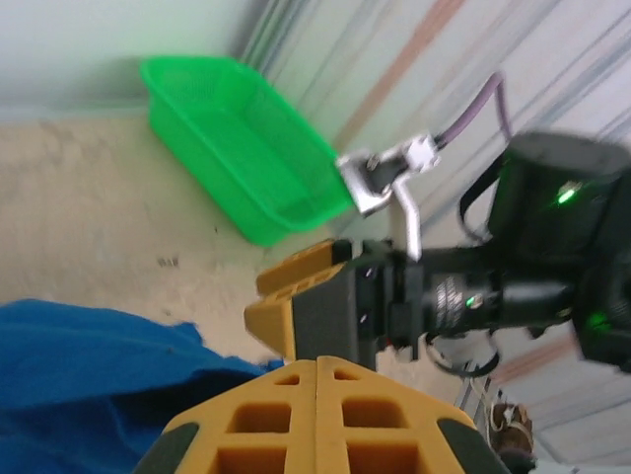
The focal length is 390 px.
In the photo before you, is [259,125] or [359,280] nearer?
[359,280]

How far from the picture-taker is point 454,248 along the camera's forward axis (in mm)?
254

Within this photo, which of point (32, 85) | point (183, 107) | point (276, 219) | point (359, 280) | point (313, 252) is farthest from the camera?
point (183, 107)

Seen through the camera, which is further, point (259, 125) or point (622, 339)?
point (259, 125)

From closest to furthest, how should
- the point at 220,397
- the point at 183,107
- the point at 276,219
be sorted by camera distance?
the point at 220,397 < the point at 276,219 < the point at 183,107

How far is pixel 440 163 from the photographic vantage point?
0.66m

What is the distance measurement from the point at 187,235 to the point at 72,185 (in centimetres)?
15.8

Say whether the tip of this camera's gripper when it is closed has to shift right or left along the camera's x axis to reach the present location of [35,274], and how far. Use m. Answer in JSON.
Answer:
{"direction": "left", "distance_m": 0.294}

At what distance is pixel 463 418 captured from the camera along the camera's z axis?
64 millimetres

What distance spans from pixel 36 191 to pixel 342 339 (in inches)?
17.67

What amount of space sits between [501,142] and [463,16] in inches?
7.83

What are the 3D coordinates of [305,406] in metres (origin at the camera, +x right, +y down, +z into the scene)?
(-0.001, 0.031, 0.068)

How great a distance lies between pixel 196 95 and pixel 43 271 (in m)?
0.42

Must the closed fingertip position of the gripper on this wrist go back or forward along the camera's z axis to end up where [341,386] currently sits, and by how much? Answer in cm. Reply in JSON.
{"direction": "back", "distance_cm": 1.9}

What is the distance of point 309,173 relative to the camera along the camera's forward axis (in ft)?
2.45

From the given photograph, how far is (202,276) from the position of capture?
51.6cm

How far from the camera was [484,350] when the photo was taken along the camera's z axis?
0.71 metres

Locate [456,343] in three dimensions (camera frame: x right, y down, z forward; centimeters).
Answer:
(27.9, 20.8, 73.4)

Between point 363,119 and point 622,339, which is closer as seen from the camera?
point 622,339

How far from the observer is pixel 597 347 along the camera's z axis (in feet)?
0.71

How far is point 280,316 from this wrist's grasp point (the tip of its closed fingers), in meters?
0.11

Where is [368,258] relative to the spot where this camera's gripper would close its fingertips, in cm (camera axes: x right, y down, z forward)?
(3.1, -2.1, 12.5)

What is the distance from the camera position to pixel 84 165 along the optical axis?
52.2 cm

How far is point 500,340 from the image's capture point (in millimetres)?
690

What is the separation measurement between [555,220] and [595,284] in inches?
2.06

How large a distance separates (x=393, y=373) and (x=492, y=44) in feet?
1.70

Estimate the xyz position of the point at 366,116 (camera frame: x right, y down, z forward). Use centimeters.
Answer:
(10.1, -21.7, 70.4)
